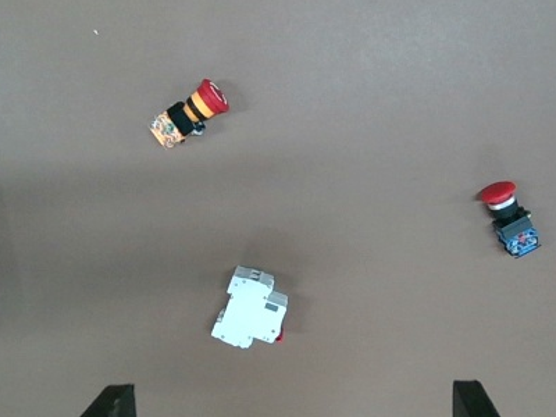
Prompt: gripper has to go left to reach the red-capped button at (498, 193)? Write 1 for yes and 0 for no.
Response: 0

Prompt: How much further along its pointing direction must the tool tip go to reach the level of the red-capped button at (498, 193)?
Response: About 15.9 inches

